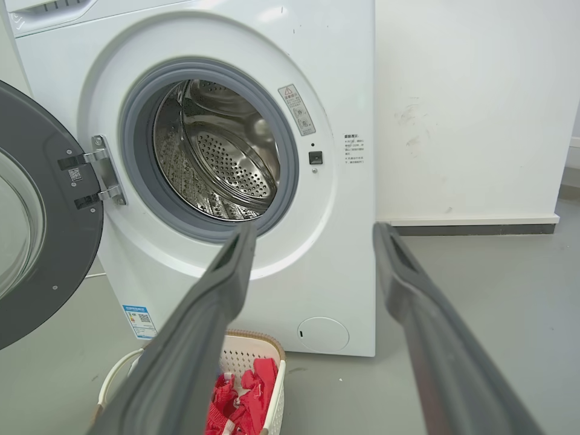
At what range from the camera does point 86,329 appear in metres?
0.919

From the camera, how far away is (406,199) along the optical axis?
1.078 meters

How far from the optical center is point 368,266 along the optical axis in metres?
0.549

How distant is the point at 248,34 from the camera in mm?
434

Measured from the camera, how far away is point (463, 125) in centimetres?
93.1

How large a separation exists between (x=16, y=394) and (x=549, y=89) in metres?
1.665

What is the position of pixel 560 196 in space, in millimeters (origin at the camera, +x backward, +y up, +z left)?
(-1236, 93, -1208)

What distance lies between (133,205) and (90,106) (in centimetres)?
19.6

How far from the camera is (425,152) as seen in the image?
0.994 m

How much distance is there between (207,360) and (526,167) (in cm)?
120.3

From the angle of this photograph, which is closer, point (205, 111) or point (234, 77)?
point (234, 77)

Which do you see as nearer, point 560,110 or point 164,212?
point 164,212

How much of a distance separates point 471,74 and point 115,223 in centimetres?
104.2

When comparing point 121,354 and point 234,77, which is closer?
point 234,77

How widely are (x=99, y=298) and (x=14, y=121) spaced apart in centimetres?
75.8

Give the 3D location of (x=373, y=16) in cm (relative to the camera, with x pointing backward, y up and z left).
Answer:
(-38.0, 26.5, -10.8)

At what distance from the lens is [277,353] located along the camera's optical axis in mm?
571

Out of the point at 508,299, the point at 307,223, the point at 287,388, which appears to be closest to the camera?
the point at 307,223

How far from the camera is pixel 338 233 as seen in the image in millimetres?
531

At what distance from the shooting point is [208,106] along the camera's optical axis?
891 mm

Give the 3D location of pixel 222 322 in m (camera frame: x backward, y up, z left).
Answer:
(-0.081, -0.028, 0.018)

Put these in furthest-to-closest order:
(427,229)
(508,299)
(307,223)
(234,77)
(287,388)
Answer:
(427,229)
(508,299)
(287,388)
(307,223)
(234,77)

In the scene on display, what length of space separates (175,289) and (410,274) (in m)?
0.678
